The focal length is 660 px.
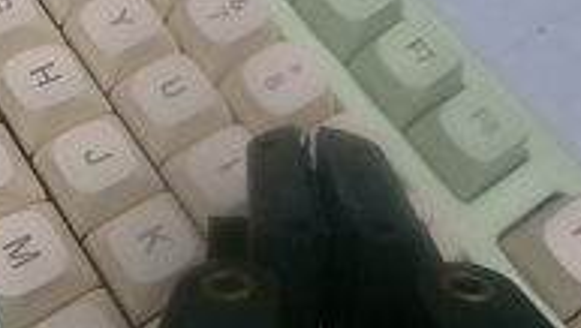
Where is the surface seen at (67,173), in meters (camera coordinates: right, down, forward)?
(-0.038, 0.002, 0.110)

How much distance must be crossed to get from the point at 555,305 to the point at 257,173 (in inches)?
2.56

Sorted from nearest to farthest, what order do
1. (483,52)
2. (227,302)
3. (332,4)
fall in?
(227,302), (332,4), (483,52)

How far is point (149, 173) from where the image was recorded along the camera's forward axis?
11.5cm

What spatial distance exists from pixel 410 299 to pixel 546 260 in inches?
2.27

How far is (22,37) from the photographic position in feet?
0.399

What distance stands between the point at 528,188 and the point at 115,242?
0.080 m

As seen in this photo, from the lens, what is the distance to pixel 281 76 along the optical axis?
12.6 centimetres

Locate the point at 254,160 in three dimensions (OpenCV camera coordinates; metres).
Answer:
(-0.005, 0.000, 0.092)

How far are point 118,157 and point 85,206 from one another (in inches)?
0.41

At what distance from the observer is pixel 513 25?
201mm

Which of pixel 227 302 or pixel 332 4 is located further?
pixel 332 4

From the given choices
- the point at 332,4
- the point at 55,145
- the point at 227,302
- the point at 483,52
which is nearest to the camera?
the point at 227,302

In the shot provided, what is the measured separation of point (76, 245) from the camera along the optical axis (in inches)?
4.29

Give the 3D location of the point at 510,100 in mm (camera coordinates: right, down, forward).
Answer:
(44, -13, 134)

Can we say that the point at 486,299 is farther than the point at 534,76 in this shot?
No

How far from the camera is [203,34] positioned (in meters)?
0.128

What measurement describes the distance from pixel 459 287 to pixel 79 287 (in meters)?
0.061

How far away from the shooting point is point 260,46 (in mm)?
130

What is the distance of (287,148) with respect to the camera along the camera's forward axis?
9.6 centimetres

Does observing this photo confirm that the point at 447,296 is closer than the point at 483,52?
Yes

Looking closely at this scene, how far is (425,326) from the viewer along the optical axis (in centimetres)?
6.8

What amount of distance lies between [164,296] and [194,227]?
0.013 meters
